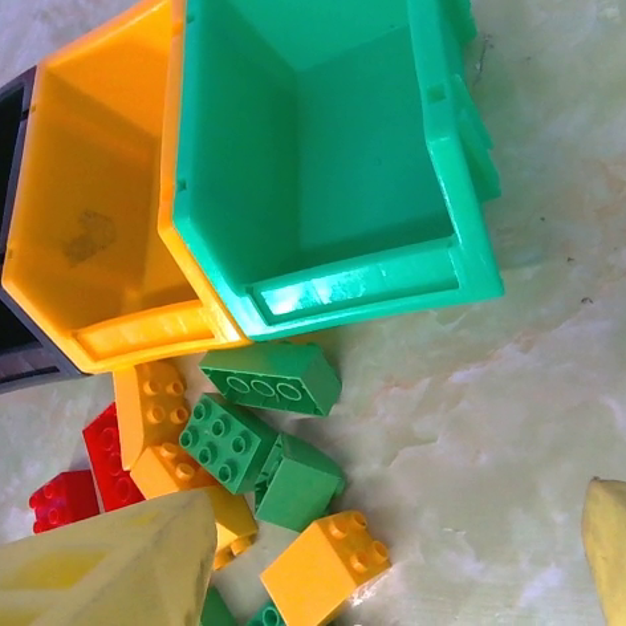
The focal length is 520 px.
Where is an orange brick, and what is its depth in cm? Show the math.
Position in the image: (325, 566)
Edge pixels: (296, 539), (350, 598)
Apparent size = √((350 - 296)² + (598 - 539)²) = 80 px
Physical size ≈ 3.2 cm
Distance = focal length × physical size / apparent size = 520 × 3.2 / 80 = 20.8 cm
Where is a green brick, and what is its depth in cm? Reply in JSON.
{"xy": [272, 377], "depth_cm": 25.0}
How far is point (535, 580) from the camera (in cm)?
20.4
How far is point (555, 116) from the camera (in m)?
0.236
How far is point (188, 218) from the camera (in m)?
0.209
